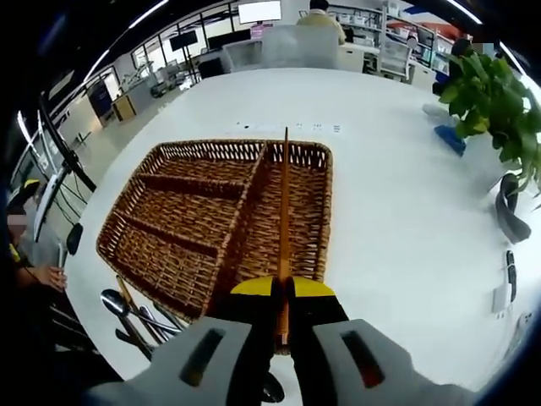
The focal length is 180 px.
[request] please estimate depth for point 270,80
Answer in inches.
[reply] 23.1in
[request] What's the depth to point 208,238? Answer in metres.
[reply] 0.222m
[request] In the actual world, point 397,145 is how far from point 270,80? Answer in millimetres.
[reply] 524mm
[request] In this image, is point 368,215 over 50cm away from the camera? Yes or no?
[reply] No
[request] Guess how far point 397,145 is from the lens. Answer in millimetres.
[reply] 314mm
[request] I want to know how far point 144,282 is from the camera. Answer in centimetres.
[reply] 18.1cm
